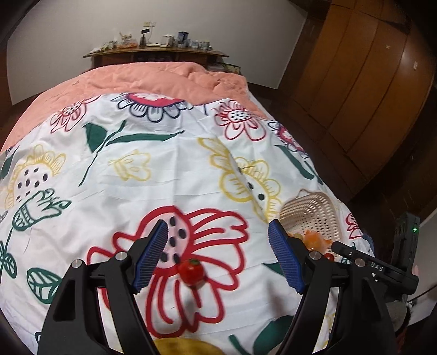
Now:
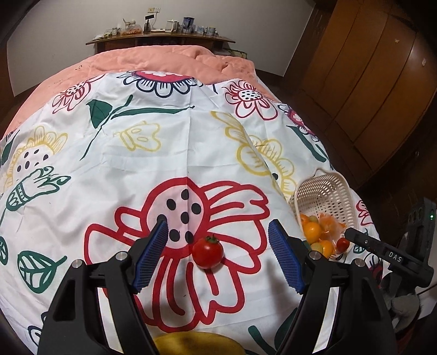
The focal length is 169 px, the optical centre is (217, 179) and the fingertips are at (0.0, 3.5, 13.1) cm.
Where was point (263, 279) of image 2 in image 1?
[242, 295]
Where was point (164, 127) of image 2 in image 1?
[154, 157]
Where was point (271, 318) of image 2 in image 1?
[250, 328]
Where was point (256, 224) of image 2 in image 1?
[235, 247]
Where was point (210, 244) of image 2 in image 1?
[193, 265]
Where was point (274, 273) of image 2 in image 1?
[252, 290]
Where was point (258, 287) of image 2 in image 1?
[237, 301]
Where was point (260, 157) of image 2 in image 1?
[244, 182]
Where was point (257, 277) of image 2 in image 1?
[236, 293]
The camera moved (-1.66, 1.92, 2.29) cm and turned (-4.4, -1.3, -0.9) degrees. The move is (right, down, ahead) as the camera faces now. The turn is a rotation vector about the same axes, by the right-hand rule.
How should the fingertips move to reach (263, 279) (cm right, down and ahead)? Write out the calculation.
Same point in image 1: (242, 295)
Lens distortion: too large to triangulate
Depth ≈ 13.9 cm
Right of the camera ≈ 4.6 cm
Down from the camera ≈ 9.8 cm
Offset = (right, down, depth) - fingertips = (4.6, 9.8, 13.9) - (0.0, 3.5, 13.1) = (4.6, 6.3, 0.8) cm
Is that point where the fingertips would close? no
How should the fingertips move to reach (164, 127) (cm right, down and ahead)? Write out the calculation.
Same point in image 1: (154, 157)
Lens distortion: too large to triangulate
Depth ≈ 22.6 cm
Right of the camera ≈ -7.5 cm
Down from the camera ≈ -7.4 cm
Offset = (right, down, depth) - fingertips = (-7.5, -7.4, 22.6) - (0.0, 3.5, 13.1) = (-7.5, -10.9, 9.5) cm
Is that point where the fingertips would close? no
